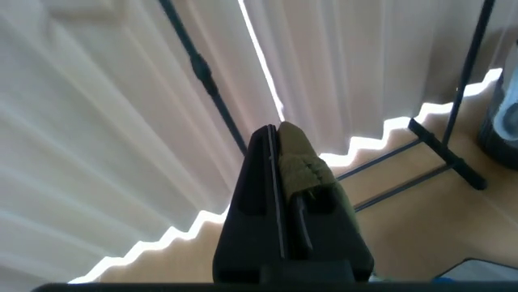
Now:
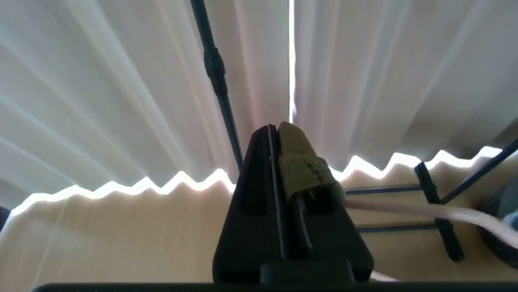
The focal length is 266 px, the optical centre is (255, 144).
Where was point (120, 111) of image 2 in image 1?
[131, 161]
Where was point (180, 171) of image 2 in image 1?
[201, 211]
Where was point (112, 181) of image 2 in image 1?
[139, 240]
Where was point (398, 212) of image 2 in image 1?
[410, 167]
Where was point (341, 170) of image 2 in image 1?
[345, 153]
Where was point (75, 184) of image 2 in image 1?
[106, 256]
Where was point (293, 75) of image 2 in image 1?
[268, 73]
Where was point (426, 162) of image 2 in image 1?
[416, 117]
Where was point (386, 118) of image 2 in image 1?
[361, 87]
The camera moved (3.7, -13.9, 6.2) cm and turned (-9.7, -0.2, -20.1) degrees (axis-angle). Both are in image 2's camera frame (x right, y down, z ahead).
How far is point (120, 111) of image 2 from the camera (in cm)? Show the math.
Same point in image 1: (131, 161)
Lens distortion: small
Corrected for the turn = (131, 161) rotated by (9.7, 0.2, 20.1) degrees = (140, 72)
Disparity in y = 72 − 111 = -39 px
Pixels from centre = 72 − 144 = -72 px
Depth = (focal length × move down − pixels from centre × move ahead) ÷ disparity = (266 × (-13.9) − (-72) × 6.2) ÷ (-39) = (-3697.4 − (-446.4)) ÷ (-39) = -3251 ÷ (-39) = 83.4 cm
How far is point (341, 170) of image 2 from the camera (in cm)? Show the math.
Same point in image 1: (345, 153)
Lens distortion: small
Corrected for the turn = (345, 153) rotated by (9.7, 0.2, 20.1) degrees = (345, 139)
Disparity in y = 139 − 170 = -31 px
Pixels from centre = 139 − 144 = -5 px
Depth = (focal length × move down − pixels from centre × move ahead) ÷ disparity = (266 × (-13.9) − (-5) × 6.2) ÷ (-31) = (-3697.4 − (-31)) ÷ (-31) = -3666.4 ÷ (-31) = 118.3 cm
